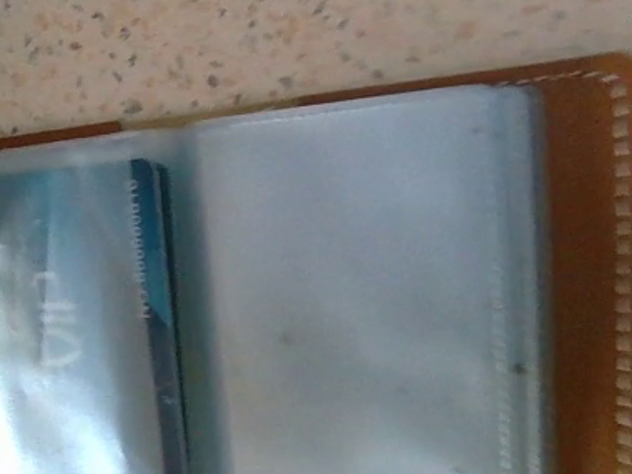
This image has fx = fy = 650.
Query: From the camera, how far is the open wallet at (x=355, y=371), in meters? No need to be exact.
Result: 0.11 meters
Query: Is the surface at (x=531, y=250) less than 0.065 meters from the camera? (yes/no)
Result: no
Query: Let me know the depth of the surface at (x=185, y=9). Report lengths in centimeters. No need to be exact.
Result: 14 centimeters
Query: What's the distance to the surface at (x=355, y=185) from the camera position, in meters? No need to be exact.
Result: 0.11 meters
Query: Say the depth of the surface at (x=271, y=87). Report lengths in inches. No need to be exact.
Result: 5 inches
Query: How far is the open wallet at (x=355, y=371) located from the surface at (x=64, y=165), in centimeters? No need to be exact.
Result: 7 centimeters
